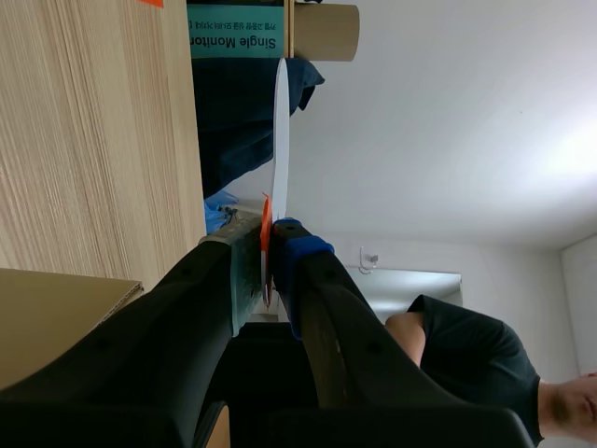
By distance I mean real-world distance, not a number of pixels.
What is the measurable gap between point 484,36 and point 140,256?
110.7 cm

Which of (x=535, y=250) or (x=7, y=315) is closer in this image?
(x=7, y=315)

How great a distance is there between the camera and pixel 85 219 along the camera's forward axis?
271 mm

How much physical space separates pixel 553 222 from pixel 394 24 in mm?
1576

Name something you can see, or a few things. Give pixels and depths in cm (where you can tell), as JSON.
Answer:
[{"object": "person", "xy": [477, 344], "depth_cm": 76.4}, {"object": "white disc", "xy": [280, 121]}]

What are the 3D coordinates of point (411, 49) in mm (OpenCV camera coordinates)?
(325, -524, 1097)

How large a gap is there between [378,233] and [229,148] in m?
1.98

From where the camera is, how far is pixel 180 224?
43.5 cm

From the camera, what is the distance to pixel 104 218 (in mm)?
292

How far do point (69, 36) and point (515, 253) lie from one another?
269.4cm

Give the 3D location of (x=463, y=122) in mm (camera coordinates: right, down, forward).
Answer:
(595, -372, 1360)

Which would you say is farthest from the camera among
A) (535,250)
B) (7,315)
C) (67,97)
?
(535,250)

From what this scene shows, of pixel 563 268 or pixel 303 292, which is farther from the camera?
pixel 563 268

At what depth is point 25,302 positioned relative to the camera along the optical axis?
14.5 cm

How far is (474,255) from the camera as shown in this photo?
2453mm

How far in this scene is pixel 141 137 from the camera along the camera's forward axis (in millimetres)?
338

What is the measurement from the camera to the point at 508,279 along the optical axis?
2.37 m

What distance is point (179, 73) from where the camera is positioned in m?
0.41
